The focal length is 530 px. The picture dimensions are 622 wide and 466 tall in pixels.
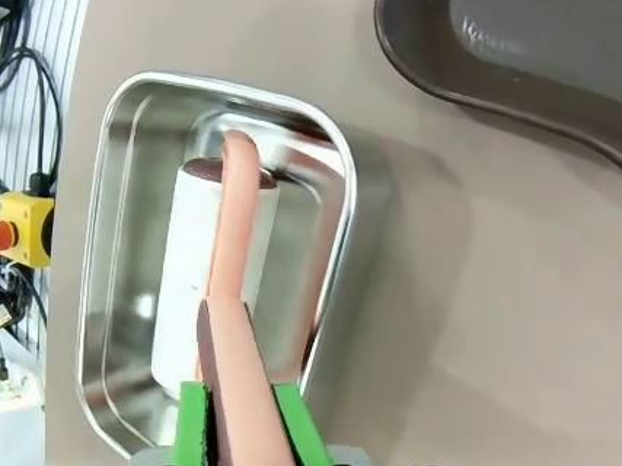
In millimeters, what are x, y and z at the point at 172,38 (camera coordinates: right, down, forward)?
(-74, -109, 272)

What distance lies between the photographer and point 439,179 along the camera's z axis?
206 millimetres

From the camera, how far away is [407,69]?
17.8 cm

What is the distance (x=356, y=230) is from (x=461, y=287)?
0.168 ft

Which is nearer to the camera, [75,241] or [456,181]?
[456,181]

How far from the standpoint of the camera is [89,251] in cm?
23.5

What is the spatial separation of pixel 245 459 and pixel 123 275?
17.1 centimetres

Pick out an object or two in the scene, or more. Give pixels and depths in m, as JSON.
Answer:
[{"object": "tray", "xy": [519, 26], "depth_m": 0.180}, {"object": "handle", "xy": [235, 345], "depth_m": 0.147}, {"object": "roller", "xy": [185, 273], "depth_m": 0.215}, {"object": "pan", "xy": [104, 257], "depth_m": 0.241}]

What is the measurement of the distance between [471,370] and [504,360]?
0.015m

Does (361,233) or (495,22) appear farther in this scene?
(361,233)

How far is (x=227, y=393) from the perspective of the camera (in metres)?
0.127

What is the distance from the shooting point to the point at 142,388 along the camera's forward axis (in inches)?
10.85

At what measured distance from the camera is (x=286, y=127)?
0.762 ft

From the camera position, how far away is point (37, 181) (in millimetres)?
554

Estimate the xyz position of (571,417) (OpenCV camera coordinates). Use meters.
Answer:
(0.105, 0.069, 0.182)

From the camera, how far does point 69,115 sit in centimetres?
32.6

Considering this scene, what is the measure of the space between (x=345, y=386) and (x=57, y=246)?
233mm
